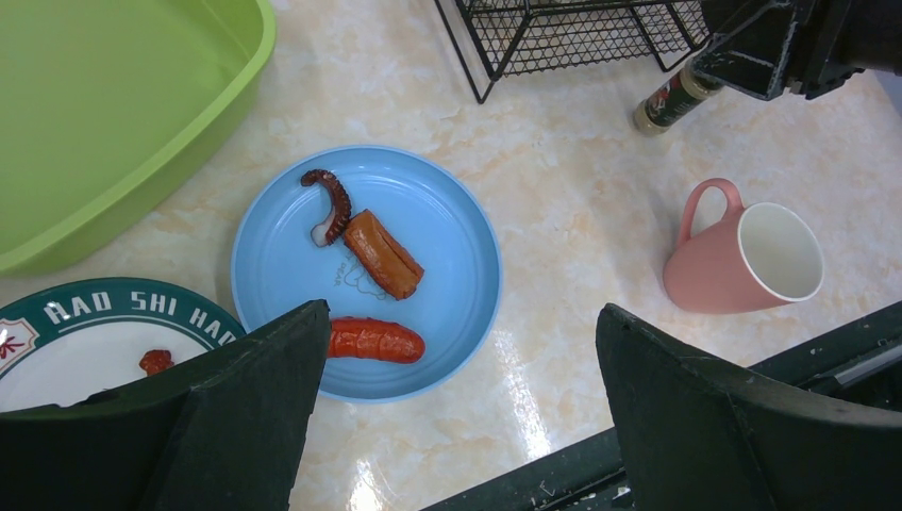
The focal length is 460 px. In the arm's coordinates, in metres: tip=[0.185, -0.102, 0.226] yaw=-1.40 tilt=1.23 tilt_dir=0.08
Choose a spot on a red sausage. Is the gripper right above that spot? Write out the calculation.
Red sausage: at (367, 338)
Going straight down, the gripper lands at: (387, 374)
Offset right in the image ≈ -0.017 m
Offset up in the image ≈ 0.022 m
Image right, in the arm's axes = (cos(yaw), sin(yaw)) = (cos(-1.40), sin(-1.40)) = (0.170, -0.985)
Image up, in the arm's axes = (-sin(yaw), cos(yaw)) = (0.985, 0.170)
Move = offset right · image right + offset up · image up = -0.017 · (0.170, -0.985) + 0.022 · (0.985, 0.170) = (0.019, 0.020) m
Target = tip + move = (0.185, -0.102) + (0.019, 0.020) = (0.204, -0.082) m
Distance to move = √(0.019² + 0.020²) = 0.028 m
Lined up (within 0.02 m)? 0.028 ≥ 0.02, so no
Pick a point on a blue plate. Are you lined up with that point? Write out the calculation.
Blue plate: at (289, 272)
Going straight down, the gripper lands at: (387, 374)
Offset right in the image ≈ -0.077 m
Offset up in the image ≈ 0.072 m
Image right, in the arm's axes = (cos(yaw), sin(yaw)) = (cos(-1.40), sin(-1.40)) = (0.170, -0.985)
Image up, in the arm's axes = (-sin(yaw), cos(yaw)) = (0.985, 0.170)
Move = offset right · image right + offset up · image up = -0.077 · (0.170, -0.985) + 0.072 · (0.985, 0.170) = (0.058, 0.088) m
Target = tip + move = (0.185, -0.102) + (0.058, 0.088) = (0.243, -0.014) m
Distance to move = √(0.058² + 0.088²) = 0.105 m
Lined up (within 0.02 m)? 0.105 ≥ 0.02, so no
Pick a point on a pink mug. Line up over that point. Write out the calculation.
Pink mug: at (747, 266)
Going straight down, the gripper lands at: (387, 374)
Offset right in the image ≈ 0.251 m
Offset up in the image ≈ 0.077 m
Image right, in the arm's axes = (cos(yaw), sin(yaw)) = (cos(-1.40), sin(-1.40)) = (0.170, -0.985)
Image up, in the arm's axes = (-sin(yaw), cos(yaw)) = (0.985, 0.170)
Move = offset right · image right + offset up · image up = 0.251 · (0.170, -0.985) + 0.077 · (0.985, 0.170) = (0.119, -0.234) m
Target = tip + move = (0.185, -0.102) + (0.119, -0.234) = (0.304, -0.336) m
Distance to move = √(0.119² + (-0.234)²) = 0.263 m
Lined up before the move (within 0.02 m)? 0.263 ≥ 0.02, so no
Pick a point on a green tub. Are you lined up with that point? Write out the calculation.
Green tub: at (130, 75)
Going straight down, the gripper lands at: (387, 374)
Offset right in the image ≈ -0.217 m
Offset up in the image ≈ 0.223 m
Image right, in the arm's axes = (cos(yaw), sin(yaw)) = (cos(-1.40), sin(-1.40)) = (0.170, -0.985)
Image up, in the arm's axes = (-sin(yaw), cos(yaw)) = (0.985, 0.170)
Move = offset right · image right + offset up · image up = -0.217 · (0.170, -0.985) + 0.223 · (0.985, 0.170) = (0.183, 0.252) m
Target = tip + move = (0.185, -0.102) + (0.183, 0.252) = (0.368, 0.150) m
Distance to move = √(0.183² + 0.252²) = 0.311 m
Lined up (within 0.02 m)? 0.311 ≥ 0.02, so no
